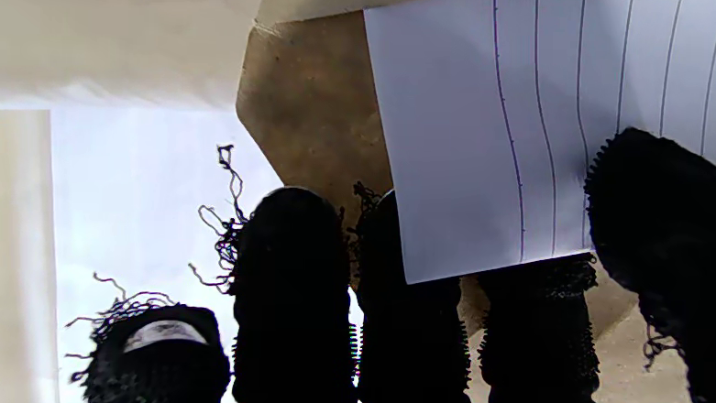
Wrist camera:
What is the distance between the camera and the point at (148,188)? Depth: 453 millimetres.
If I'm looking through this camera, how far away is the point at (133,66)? I'd estimate 435 millimetres.
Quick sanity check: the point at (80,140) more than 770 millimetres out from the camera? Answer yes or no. No
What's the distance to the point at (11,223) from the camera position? 442 millimetres.
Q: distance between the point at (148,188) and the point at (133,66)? Around 101 millimetres.
